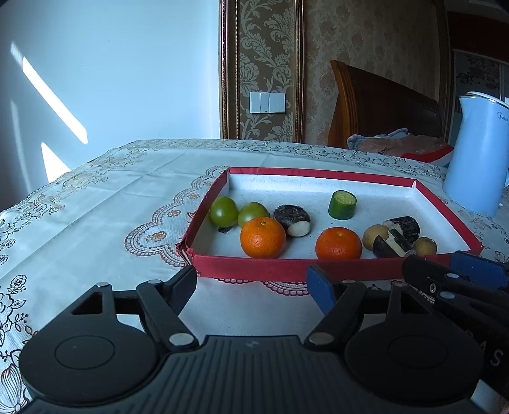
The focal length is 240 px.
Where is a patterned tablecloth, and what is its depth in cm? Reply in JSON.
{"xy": [105, 204], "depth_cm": 32.4}
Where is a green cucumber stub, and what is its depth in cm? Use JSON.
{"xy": [342, 204], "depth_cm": 27.1}
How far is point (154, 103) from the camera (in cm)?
78.5
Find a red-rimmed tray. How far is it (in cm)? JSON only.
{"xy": [254, 269], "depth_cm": 18.9}
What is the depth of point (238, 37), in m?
0.750
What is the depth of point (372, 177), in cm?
33.7
